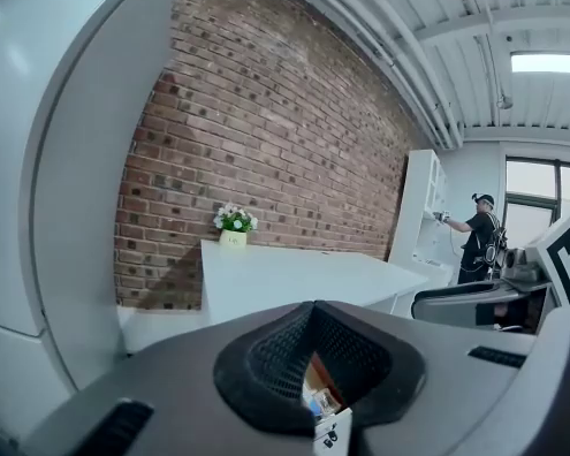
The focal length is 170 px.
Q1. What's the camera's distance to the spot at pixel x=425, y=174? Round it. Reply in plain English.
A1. Its depth is about 137 cm.

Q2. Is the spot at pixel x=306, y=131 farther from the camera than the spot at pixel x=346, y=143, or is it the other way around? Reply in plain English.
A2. Farther: the spot at pixel x=346, y=143

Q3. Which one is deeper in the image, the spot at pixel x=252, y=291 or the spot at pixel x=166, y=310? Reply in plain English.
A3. I'd go with the spot at pixel x=166, y=310.

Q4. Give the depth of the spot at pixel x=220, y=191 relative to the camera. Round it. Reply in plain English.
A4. About 81 cm.

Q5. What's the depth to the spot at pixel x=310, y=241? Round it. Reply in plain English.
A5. The depth is 114 cm.

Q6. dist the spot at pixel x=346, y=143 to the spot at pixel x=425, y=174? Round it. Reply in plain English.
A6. ~101 cm

